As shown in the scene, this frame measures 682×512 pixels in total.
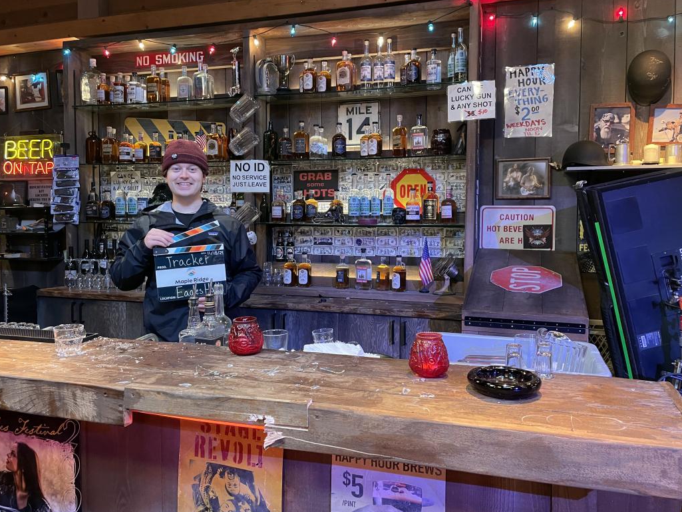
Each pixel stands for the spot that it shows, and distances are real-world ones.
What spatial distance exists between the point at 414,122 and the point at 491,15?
2.50 feet

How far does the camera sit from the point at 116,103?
372cm

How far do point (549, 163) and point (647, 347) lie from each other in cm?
127

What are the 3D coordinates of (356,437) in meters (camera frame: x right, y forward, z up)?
(0.03, 1.01, -0.35)

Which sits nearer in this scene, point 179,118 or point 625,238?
point 625,238

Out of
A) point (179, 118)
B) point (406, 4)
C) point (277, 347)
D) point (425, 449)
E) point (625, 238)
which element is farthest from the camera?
point (179, 118)

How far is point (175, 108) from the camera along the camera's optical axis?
3760 mm

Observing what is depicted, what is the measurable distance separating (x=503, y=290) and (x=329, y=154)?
1.46 metres

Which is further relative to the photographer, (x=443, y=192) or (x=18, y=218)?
(x=18, y=218)

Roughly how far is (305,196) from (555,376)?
100 inches

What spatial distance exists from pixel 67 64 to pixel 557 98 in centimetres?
333

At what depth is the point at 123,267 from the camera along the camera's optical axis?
7.48ft

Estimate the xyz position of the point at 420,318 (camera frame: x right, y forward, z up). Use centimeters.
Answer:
(44, 287, -34)

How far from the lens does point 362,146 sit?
3.31 metres

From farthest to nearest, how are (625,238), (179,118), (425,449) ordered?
(179,118), (625,238), (425,449)

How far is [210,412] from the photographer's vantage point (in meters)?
1.11

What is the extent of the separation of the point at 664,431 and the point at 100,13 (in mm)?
4337

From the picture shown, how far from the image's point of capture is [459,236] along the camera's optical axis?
130 inches

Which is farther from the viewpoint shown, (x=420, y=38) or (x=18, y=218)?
(x=18, y=218)

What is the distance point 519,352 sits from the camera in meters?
1.42

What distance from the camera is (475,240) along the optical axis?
311 cm

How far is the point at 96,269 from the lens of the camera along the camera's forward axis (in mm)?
3847

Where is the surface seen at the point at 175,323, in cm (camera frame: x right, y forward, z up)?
(-72, 228, -30)
